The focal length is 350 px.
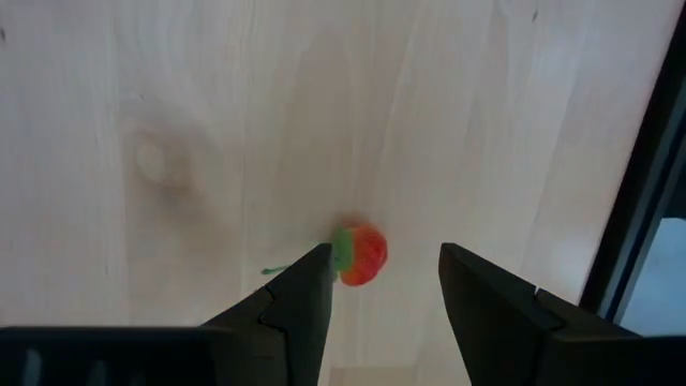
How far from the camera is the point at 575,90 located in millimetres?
154

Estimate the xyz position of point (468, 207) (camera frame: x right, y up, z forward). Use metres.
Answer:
(0.057, -0.005, 0.160)

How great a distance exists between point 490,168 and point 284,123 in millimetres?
93

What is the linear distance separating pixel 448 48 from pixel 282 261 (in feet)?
0.363

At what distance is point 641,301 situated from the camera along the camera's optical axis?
0.197 metres

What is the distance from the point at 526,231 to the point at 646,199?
0.223ft

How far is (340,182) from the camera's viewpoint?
0.472 feet

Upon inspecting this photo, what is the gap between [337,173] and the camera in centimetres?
14.3

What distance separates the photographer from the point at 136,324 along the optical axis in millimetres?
143

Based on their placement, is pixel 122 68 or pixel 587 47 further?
pixel 587 47

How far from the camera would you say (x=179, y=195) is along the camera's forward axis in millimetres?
133

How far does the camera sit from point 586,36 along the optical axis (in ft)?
0.486

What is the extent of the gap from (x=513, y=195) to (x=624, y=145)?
6.2cm

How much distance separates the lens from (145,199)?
0.131m

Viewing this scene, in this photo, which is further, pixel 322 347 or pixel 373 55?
pixel 373 55

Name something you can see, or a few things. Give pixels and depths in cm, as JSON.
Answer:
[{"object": "small red strawberry", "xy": [360, 254], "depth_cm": 13.8}]

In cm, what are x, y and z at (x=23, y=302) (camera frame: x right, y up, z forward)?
(-12.4, -4.0, 13.2)

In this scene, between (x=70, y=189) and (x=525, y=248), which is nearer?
(x=70, y=189)
